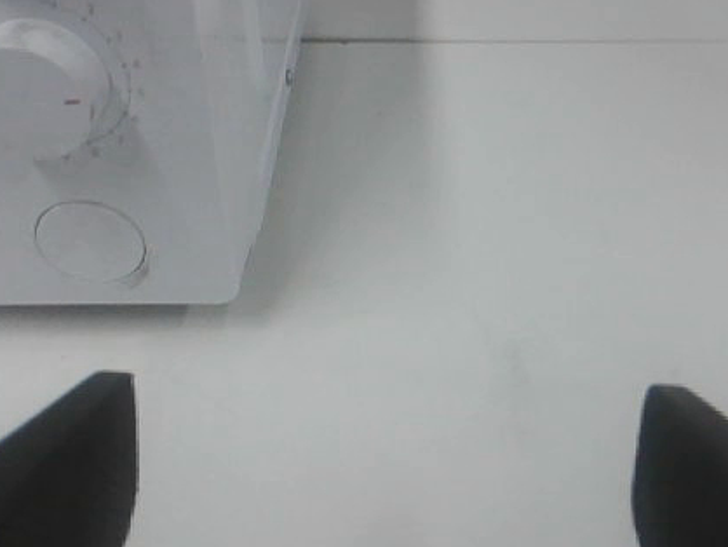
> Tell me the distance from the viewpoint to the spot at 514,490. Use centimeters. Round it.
26
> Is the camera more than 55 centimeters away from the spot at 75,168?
no
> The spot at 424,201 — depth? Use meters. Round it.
0.38
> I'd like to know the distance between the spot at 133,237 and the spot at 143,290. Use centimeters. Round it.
2
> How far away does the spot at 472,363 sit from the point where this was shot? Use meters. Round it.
0.30
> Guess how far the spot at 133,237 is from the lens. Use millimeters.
290
